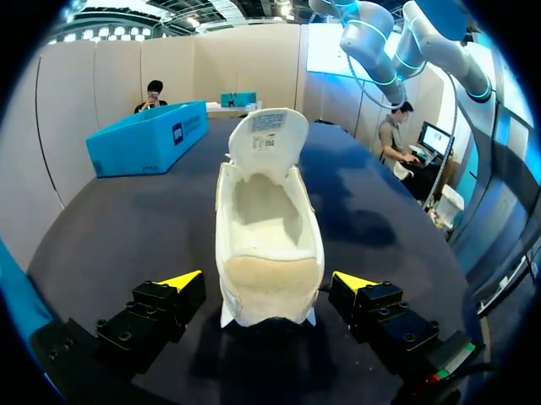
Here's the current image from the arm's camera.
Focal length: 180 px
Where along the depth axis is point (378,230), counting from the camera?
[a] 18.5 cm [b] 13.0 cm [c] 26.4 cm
[c] 26.4 cm
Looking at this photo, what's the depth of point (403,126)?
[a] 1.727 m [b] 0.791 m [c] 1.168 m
[a] 1.727 m
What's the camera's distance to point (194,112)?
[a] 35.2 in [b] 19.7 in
[b] 19.7 in
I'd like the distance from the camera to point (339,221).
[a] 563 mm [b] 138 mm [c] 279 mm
[c] 279 mm
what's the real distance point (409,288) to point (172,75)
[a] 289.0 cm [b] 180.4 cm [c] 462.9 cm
[a] 289.0 cm
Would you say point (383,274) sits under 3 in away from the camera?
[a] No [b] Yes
[a] No
